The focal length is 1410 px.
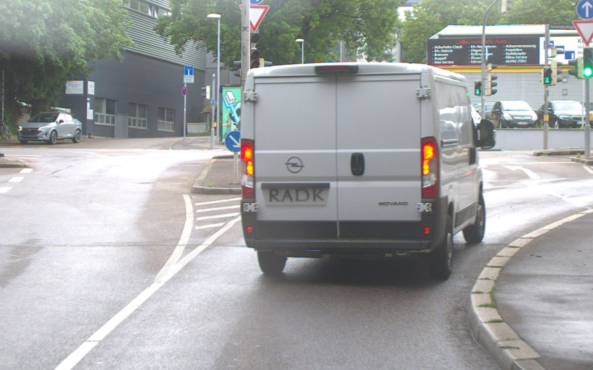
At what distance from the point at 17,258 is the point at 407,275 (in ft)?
17.7

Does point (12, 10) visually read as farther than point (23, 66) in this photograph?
No

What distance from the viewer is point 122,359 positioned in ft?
32.6

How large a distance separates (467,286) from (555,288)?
127cm

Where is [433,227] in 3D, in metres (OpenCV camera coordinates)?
(1.30, 0.40, 13.40)

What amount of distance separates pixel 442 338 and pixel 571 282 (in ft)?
9.48

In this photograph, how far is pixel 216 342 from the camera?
416 inches

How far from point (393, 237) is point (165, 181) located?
16.5 metres

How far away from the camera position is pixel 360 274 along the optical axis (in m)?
13.6

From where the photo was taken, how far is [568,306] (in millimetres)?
11832

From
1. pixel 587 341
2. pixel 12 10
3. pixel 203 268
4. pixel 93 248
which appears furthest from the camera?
pixel 12 10

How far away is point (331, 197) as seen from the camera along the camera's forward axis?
1371 cm

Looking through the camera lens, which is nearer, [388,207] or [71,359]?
[71,359]

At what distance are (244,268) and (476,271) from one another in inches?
116

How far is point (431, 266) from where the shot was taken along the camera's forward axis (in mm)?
14286

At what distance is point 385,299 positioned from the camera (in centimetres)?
1344

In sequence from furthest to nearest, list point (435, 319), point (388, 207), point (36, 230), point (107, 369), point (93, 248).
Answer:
point (36, 230) → point (93, 248) → point (388, 207) → point (435, 319) → point (107, 369)

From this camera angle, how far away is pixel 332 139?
1367cm

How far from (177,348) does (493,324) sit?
2.41 m

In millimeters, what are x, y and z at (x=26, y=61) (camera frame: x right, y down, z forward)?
(-14776, -6752, 77082)

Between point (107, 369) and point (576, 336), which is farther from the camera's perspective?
point (576, 336)

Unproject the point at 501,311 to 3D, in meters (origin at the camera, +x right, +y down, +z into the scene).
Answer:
(1.67, 1.02, 11.59)

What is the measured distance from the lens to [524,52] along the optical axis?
7946 cm
